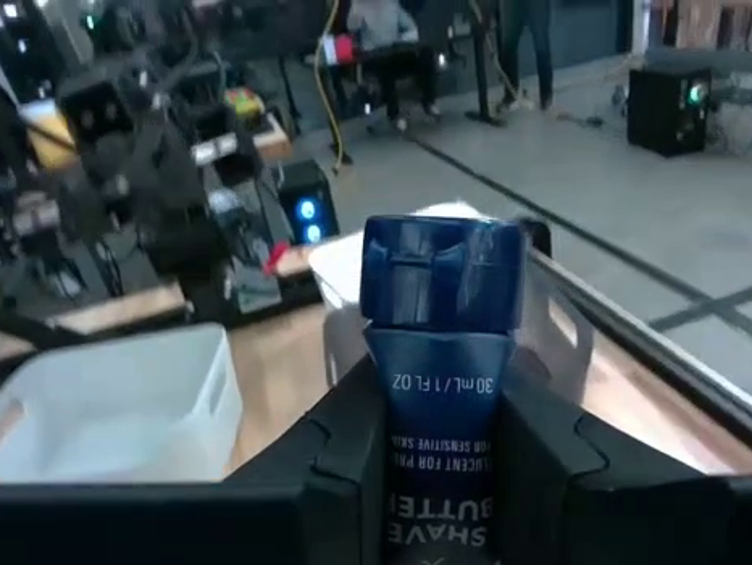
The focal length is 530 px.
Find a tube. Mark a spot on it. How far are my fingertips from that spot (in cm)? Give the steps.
Where the fingertips would meet: at (438, 375), depth ≈ 10.9 cm
Tube: at (438, 396), depth ≈ 8.5 cm
Forward = object depth − fingertip depth = 8.5 − 10.9 = -2.4 cm
Right of the fingertips ≈ -0.2 cm
Down from the fingertips ≈ -0.1 cm
Total distance = √(forward² + right² + down²) = √((-2.4)² + (-0.2)² + (-0.1)²) = 2.4 cm
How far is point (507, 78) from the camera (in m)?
4.568
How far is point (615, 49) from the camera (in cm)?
512.0
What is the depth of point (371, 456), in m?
0.067
